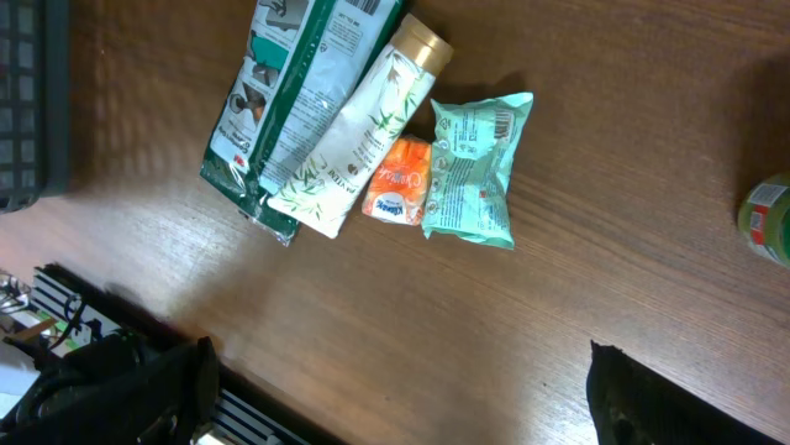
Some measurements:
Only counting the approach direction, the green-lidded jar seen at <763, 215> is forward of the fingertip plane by 17.0 centimetres.
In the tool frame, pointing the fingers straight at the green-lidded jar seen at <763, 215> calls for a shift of 24.5 centimetres to the right and 3.4 centimetres down.
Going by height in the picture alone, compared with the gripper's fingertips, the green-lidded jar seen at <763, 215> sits higher.
